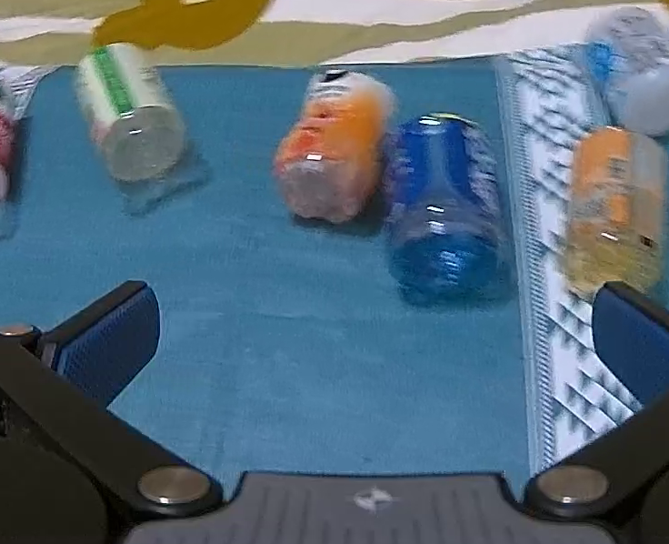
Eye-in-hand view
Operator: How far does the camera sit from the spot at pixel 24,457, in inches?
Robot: The depth is 2.5 in.
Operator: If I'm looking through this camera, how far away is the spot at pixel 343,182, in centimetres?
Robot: 38.9 cm from the camera.
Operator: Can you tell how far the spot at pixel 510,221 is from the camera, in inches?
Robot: Depth: 16.0 in.
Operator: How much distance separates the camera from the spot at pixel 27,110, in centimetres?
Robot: Depth: 52.0 cm.
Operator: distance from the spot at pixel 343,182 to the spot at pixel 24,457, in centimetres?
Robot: The distance is about 33.5 cm.
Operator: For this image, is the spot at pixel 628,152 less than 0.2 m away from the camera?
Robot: No
